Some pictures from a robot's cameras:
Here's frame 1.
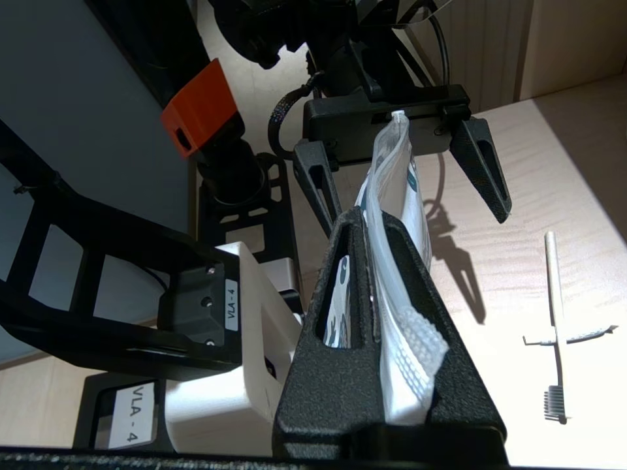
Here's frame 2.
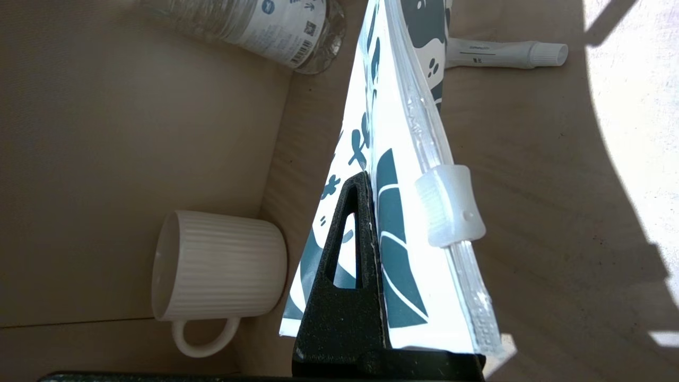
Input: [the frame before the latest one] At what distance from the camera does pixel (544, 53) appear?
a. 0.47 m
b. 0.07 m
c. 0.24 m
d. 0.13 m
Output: a
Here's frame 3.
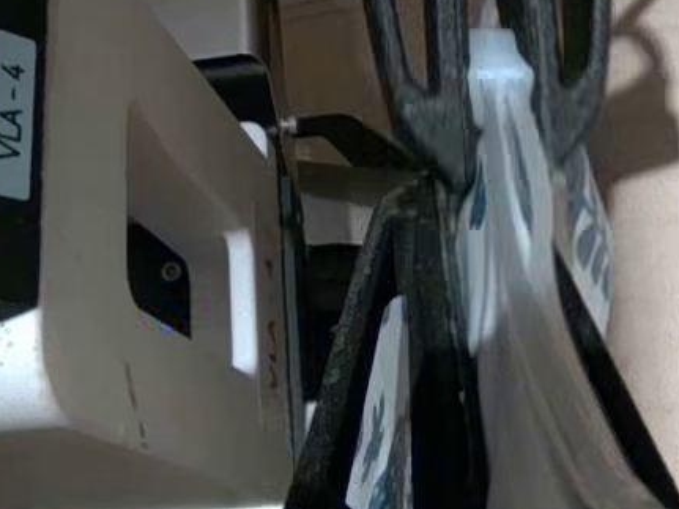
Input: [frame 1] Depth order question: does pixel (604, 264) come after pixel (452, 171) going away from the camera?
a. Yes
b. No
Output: b
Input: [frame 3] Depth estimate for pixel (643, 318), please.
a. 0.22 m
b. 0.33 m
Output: b
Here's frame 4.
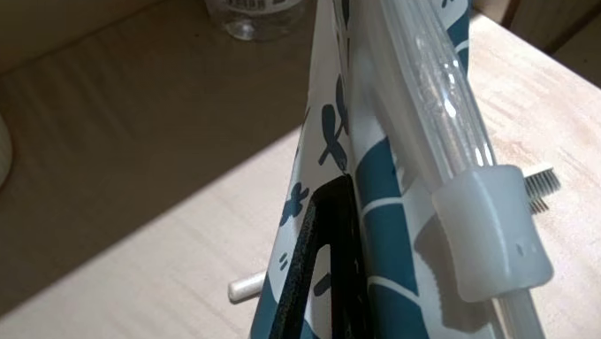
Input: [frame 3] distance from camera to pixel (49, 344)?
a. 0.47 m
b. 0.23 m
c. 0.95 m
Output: b
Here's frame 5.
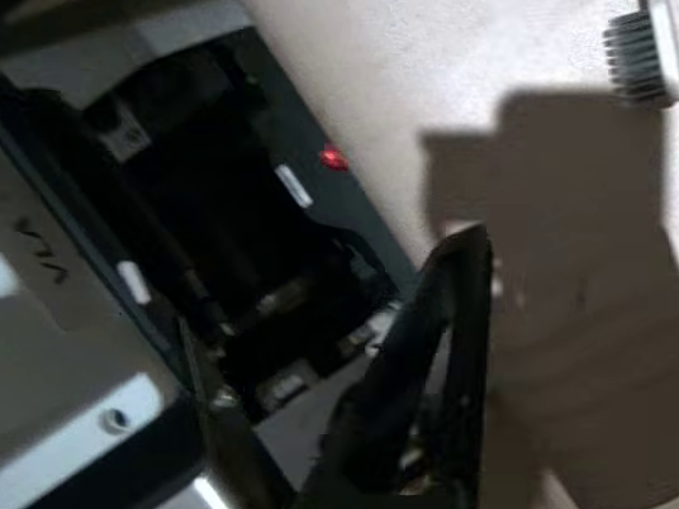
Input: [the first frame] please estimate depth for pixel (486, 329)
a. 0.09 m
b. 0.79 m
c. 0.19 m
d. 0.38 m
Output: d
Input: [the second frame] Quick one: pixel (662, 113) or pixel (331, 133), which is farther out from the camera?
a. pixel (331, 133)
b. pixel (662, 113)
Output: a
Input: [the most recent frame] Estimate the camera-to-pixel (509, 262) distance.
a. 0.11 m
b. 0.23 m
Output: b
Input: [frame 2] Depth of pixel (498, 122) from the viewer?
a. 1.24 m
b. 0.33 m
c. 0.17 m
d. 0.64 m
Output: c
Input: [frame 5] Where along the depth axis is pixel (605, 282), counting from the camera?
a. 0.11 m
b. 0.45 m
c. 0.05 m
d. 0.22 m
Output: d
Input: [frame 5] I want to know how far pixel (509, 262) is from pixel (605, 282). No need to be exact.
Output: 0.03 m
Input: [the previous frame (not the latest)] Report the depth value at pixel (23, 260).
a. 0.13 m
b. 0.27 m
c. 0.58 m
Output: b
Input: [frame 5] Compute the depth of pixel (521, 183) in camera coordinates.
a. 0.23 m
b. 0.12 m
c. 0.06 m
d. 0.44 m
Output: a
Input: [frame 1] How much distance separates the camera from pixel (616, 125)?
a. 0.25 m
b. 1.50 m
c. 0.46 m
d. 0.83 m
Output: c
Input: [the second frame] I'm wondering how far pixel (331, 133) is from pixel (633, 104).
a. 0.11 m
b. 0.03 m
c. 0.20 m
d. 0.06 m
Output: c
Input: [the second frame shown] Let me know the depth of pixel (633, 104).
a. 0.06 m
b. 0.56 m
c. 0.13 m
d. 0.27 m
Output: c
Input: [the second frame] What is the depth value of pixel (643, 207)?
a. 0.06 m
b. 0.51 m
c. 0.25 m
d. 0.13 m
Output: d
